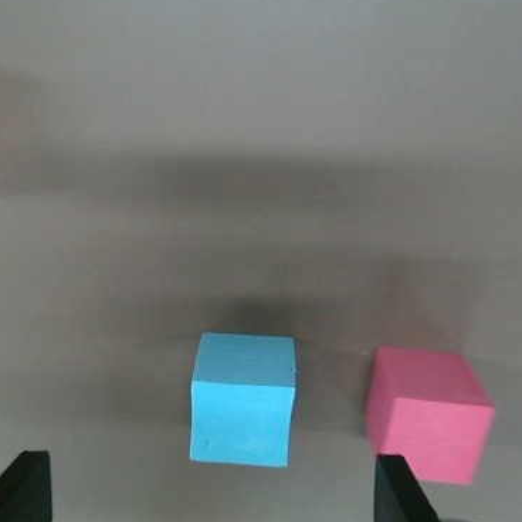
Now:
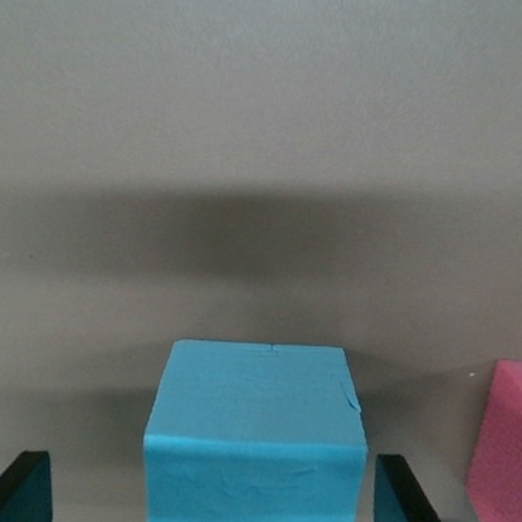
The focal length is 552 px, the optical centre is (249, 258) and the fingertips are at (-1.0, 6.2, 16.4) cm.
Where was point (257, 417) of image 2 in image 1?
[245, 373]
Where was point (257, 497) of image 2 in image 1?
[245, 411]
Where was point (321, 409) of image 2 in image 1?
[276, 370]
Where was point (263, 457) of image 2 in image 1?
[248, 392]
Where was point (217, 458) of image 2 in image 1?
[226, 392]
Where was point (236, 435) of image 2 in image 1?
[235, 381]
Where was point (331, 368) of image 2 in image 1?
[285, 348]
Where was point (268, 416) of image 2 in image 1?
[251, 373]
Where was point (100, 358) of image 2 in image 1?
[161, 341]
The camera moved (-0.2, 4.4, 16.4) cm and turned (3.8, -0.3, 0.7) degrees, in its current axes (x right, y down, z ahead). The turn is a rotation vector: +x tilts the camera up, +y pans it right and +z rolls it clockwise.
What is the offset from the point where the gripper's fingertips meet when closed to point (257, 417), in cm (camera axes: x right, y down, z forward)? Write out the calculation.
In image 1: (245, 373)
Lens distortion: small
Corrected for the turn = (245, 373) rotated by (-3.8, 0.3, -0.7) degrees = (250, 412)
Disparity in x = 250 - 257 = -7 px, too small to triangulate
Depth: about 15.9 cm
Right of the camera = (x - centre x) * depth / focal length = (257 - 249) * 15.9 / 552 = 0.2 cm
Down from the camera = (y - centre y) * depth / focal length = (417 - 258) * 15.9 / 552 = 4.6 cm
From the fingertips = (right, down, depth) - fingertips = (0.2, 4.6, 15.9) - (-1.0, 6.2, 16.4) = (1.2, -1.6, -0.5) cm
If I closed now, would that point be between the fingertips? maybe
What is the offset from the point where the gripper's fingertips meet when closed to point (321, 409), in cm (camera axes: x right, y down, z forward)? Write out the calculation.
In image 1: (276, 370)
Lens distortion: small
Corrected for the turn = (276, 370) rotated by (-3.8, 0.3, -0.7) degrees = (281, 408)
Disparity in x = 281 - 321 = -40 px
Pixels from centre = 281 - 249 = 32 px
Depth = (focal length * move right - pixels from centre * move ahead) / disparity = (552 * (-0.2) - 32 * 16.4) / (-40) = (-110.4 - 524.8) / (-40) = -635.2 / (-40) = 15.9 cm
Right of the camera = (x - centre x) * depth / focal length = (321 - 249) * 15.9 / 552 = 2.1 cm
Down from the camera = (y - centre y) * depth / focal length = (409 - 258) * 15.9 / 552 = 4.3 cm
From the fingertips = (right, down, depth) - fingertips = (2.1, 4.3, 15.9) - (-1.0, 6.2, 16.4) = (3.1, -1.9, -0.5) cm
If I closed now, would that point be between the fingertips? no
